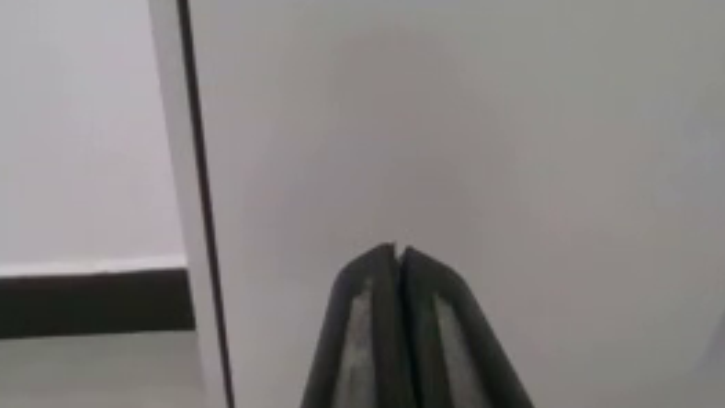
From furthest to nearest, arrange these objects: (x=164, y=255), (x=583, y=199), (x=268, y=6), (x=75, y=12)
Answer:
(x=164, y=255)
(x=75, y=12)
(x=583, y=199)
(x=268, y=6)

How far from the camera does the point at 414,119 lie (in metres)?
0.301

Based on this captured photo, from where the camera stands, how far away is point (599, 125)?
12.35 inches

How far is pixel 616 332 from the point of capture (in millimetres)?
388

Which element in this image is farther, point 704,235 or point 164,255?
point 164,255

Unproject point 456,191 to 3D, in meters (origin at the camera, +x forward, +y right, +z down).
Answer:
(0.323, 0.033, -0.004)

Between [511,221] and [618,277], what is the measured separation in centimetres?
6.0

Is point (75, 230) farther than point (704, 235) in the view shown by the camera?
Yes

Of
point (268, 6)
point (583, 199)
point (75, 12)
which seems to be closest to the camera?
point (268, 6)

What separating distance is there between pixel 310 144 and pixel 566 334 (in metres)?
0.153

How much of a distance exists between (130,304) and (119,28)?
0.744ft

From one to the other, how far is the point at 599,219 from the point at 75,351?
0.478 m

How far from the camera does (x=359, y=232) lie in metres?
0.329

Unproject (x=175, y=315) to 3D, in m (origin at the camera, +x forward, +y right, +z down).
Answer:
(0.690, -0.145, 0.086)

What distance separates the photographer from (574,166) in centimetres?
32.4

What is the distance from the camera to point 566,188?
331mm

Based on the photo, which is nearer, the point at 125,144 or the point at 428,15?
the point at 428,15

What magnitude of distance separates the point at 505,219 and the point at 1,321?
0.481 meters

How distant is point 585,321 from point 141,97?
12.74 inches

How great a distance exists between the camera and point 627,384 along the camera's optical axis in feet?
1.365

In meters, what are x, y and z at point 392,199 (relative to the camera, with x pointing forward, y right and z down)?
(0.322, 0.011, -0.001)

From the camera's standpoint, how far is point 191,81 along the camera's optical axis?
28.2cm

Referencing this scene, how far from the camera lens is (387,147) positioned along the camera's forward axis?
30.7 cm
